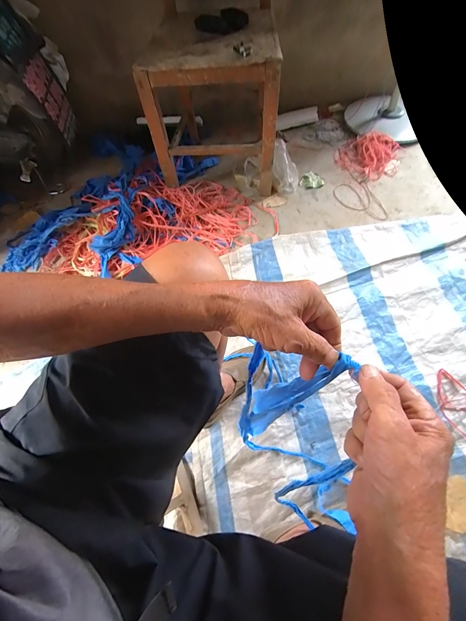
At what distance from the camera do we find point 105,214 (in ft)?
3.632

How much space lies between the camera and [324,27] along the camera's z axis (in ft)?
4.504

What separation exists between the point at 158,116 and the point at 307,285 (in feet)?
3.310

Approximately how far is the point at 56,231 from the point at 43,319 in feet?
3.737

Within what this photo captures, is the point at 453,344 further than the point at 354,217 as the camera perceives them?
No

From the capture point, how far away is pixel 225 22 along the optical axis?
36.67 inches

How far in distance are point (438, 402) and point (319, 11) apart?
177.7cm

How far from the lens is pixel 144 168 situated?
1.317m

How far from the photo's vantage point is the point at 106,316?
0.229 meters

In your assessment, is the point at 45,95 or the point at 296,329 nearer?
the point at 296,329

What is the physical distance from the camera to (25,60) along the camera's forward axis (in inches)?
40.77

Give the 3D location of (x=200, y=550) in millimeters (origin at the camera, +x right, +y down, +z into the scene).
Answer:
(-41, 299, 351)

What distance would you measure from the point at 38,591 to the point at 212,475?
1.628 ft

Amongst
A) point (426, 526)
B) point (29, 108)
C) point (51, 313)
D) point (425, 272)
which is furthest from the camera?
point (29, 108)

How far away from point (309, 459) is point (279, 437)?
0.087 metres

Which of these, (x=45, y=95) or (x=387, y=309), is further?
(x=45, y=95)

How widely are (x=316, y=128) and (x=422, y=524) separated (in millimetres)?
1751

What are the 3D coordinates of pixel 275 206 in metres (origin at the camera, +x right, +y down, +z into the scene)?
(0.182, -0.442, 1.187)

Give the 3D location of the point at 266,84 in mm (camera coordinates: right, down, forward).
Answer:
(103, -686, 845)

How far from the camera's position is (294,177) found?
4.059 feet

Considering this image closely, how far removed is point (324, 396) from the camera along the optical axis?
2.515ft

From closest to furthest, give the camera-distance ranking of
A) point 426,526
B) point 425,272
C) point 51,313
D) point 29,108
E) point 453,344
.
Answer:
point 426,526 → point 51,313 → point 453,344 → point 425,272 → point 29,108

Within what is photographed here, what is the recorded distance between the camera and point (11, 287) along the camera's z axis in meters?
0.219
